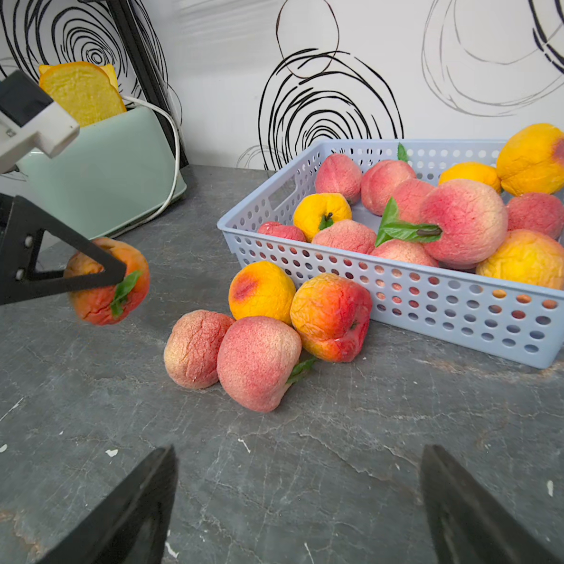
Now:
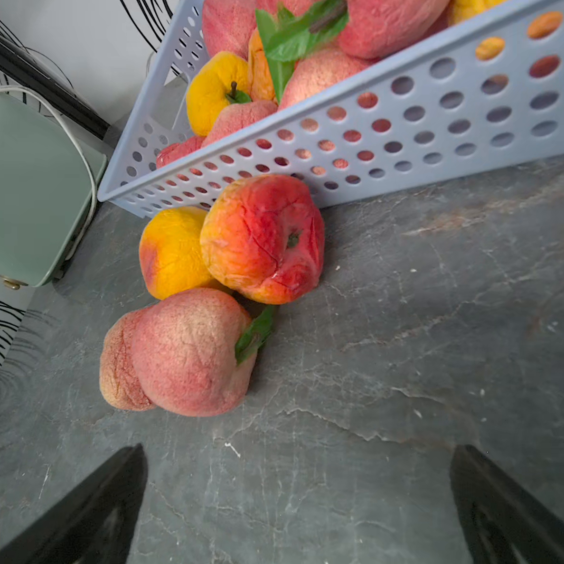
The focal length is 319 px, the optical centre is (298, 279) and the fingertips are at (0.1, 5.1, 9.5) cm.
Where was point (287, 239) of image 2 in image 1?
[352, 323]
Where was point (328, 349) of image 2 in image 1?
[344, 405]
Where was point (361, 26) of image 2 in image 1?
[445, 246]
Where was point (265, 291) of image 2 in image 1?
[325, 346]
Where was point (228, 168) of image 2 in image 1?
[328, 263]
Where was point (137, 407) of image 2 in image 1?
[183, 379]
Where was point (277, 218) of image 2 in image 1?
[355, 309]
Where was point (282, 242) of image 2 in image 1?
[349, 323]
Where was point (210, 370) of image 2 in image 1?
[281, 373]
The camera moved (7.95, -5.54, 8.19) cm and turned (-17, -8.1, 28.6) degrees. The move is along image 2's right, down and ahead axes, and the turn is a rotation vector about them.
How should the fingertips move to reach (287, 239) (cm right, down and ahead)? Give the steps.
Match in image 1: (352, 323)
Lens distortion: small
Without the rotation = (352, 323) rotated by (17, 8.1, -28.6) degrees = (391, 187)
Disparity in x = 391 − 287 = 104 px
Pixels from centre = 391 − 298 = 93 px
Depth = (focal length × move right − pixels from centre × move ahead) ÷ disparity = (319 × 7.95 − 93 × 8.19) ÷ 104 = (2536.05 − 761.67) ÷ 104 = 1774.38 ÷ 104 = 17.1 cm
Right of the camera = (x − centre x) × depth ÷ focal length = (287 − 298) × 17.1 ÷ 319 = -0.6 cm
Down from the camera = (y − centre y) × depth ÷ focal length = (239 − 279) × 17.1 ÷ 319 = -2.1 cm
Offset = (right, down, depth) − fingertips = (-0.6, -2.1, 17.1) − (0.1, 5.1, 9.5) = (-0.7, -7.2, 7.6) cm
Is that point where the fingertips would close? no
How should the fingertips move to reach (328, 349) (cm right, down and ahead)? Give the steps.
Match in image 1: (344, 405)
Lens distortion: small
Without the rotation = (344, 405) rotated by (17, 8.1, -28.6) degrees = (418, 264)
Disparity in x = 418 − 328 = 90 px
Pixels from centre = 418 − 298 = 120 px
Depth = (focal length × move right − pixels from centre × move ahead) ÷ disparity = (319 × 7.95 − 120 × 8.19) ÷ 90 = (2536.05 − 982.8) ÷ 90 = 1553.25 ÷ 90 = 17.3 cm
Right of the camera ≈ 1.6 cm
Down from the camera ≈ 3.5 cm
Offset = (right, down, depth) − fingertips = (1.6, 3.5, 17.3) − (0.1, 5.1, 9.5) = (1.5, -1.6, 7.8) cm
Is that point where the fingertips would close? no
